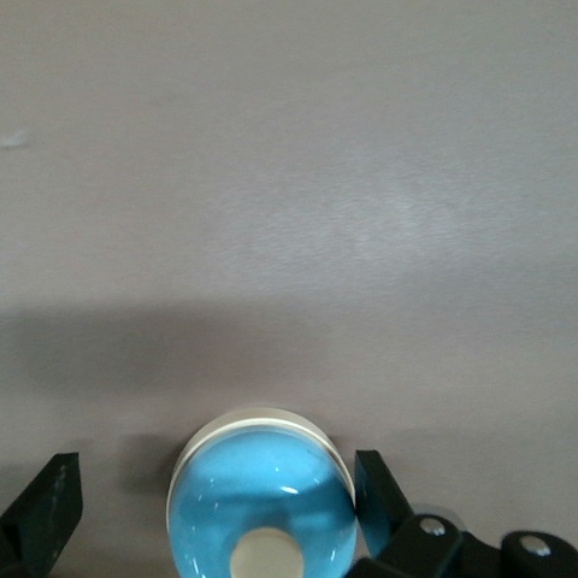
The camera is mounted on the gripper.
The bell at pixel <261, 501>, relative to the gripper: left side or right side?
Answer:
Right.
